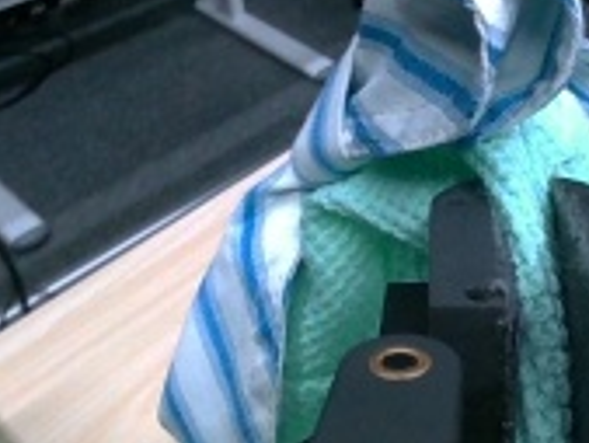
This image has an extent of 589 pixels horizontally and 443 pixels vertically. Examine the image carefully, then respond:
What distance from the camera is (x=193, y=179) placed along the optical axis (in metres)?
1.644

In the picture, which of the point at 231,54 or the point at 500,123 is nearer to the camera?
the point at 500,123

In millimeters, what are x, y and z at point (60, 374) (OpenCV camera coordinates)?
(-133, 90, 488)

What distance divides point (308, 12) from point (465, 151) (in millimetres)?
2045

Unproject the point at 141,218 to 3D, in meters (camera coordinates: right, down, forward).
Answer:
(-0.287, -0.009, 1.577)

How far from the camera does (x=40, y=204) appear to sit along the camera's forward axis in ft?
5.367

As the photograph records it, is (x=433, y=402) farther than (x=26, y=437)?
No

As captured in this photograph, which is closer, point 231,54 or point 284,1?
point 231,54

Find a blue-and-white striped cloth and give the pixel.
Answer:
(468, 5)

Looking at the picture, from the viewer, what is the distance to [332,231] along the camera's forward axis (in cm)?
12.8

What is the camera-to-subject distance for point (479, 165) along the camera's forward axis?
0.108m

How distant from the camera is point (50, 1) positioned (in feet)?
7.098

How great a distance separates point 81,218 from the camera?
159.6 centimetres

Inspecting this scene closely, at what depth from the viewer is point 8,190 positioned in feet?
5.502

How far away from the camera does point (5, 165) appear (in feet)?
5.703

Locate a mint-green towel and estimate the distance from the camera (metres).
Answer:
(538, 354), 0.089 metres

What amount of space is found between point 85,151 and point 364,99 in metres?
1.690

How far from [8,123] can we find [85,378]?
1.483 m

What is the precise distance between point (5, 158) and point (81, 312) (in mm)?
1336
